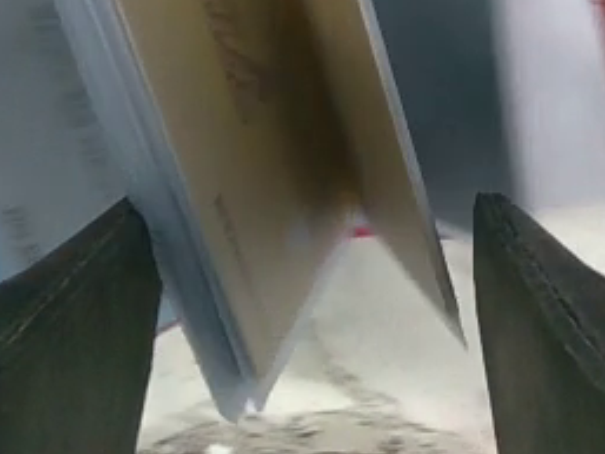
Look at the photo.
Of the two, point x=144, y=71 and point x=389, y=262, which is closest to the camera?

Point x=144, y=71

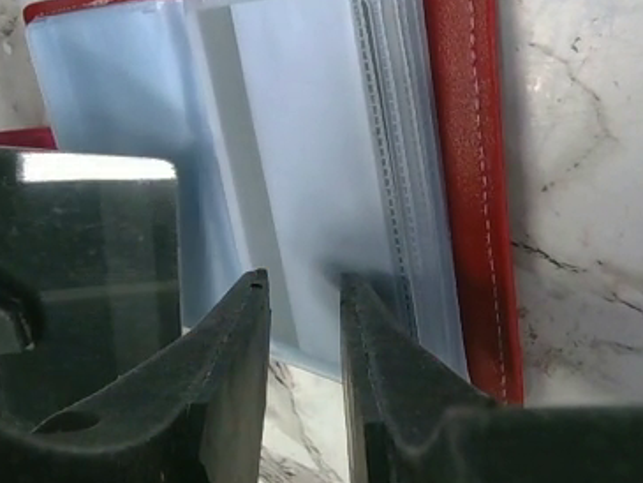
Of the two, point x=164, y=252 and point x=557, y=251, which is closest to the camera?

Point x=557, y=251

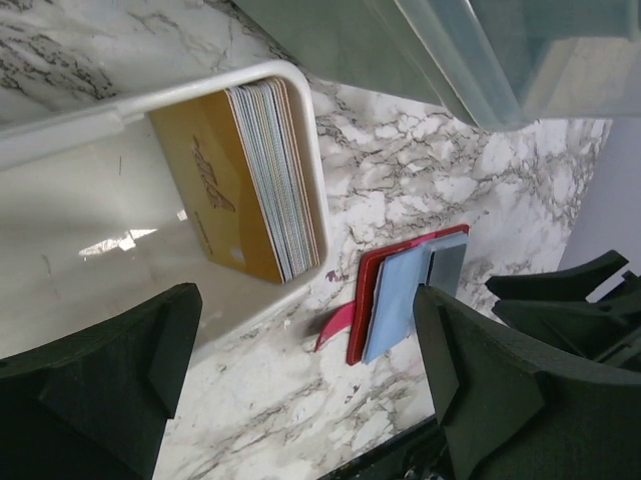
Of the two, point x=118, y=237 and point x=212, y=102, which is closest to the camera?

Point x=212, y=102

